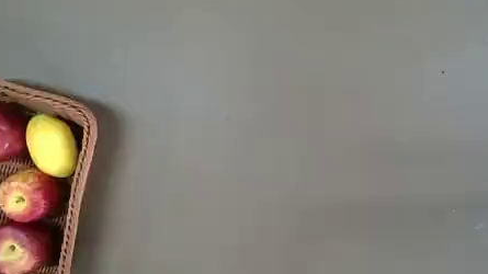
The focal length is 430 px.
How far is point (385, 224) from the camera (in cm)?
61.6
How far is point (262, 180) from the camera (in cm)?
60.9
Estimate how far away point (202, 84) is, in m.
0.590
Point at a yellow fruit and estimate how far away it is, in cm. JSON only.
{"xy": [50, 143], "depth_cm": 54.9}
